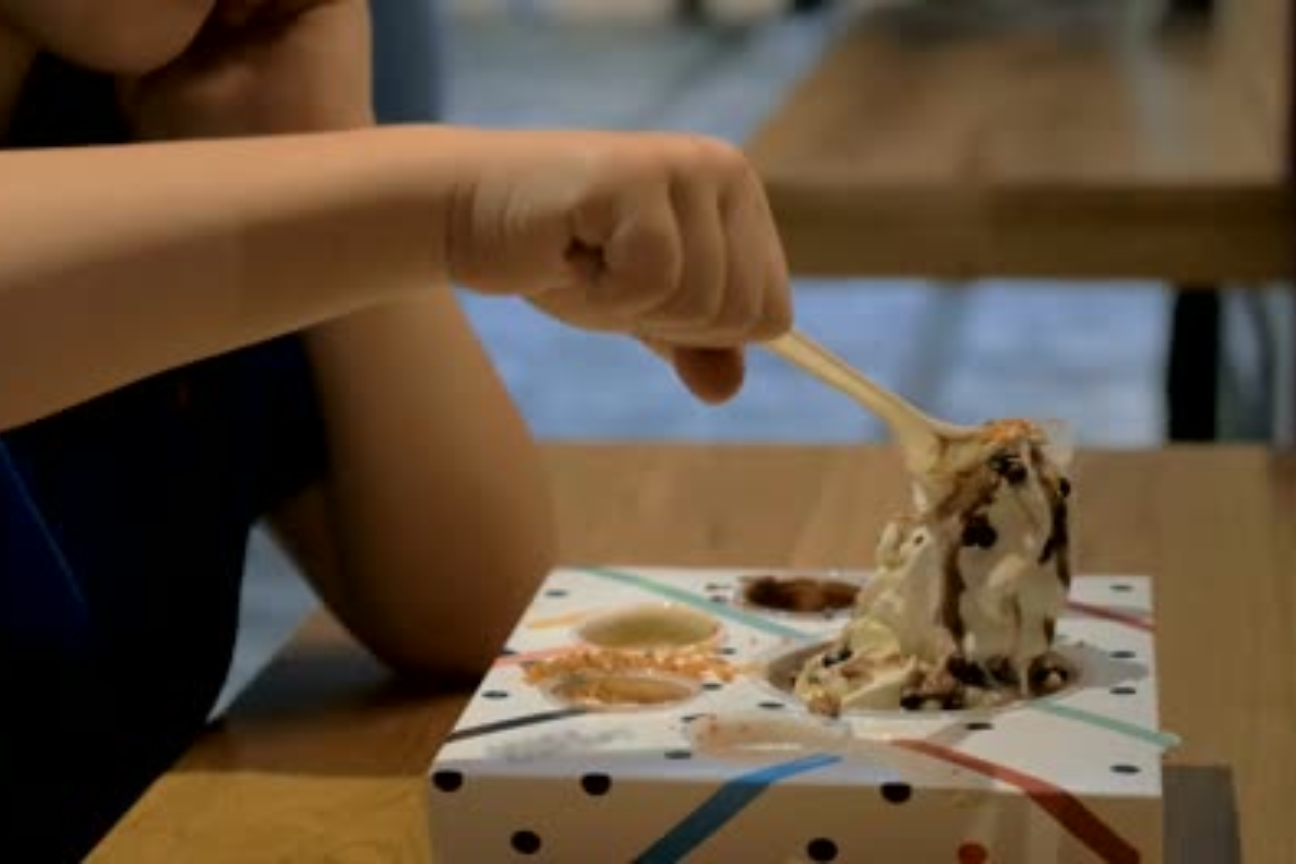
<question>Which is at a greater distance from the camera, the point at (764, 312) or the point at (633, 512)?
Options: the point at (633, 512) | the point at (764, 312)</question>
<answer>the point at (633, 512)</answer>
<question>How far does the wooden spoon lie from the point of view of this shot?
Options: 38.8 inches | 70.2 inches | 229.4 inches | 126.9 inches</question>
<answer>38.8 inches</answer>
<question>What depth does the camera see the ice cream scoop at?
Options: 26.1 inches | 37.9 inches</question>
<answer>37.9 inches</answer>
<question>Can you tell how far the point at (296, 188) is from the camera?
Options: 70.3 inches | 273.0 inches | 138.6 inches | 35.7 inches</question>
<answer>35.7 inches</answer>
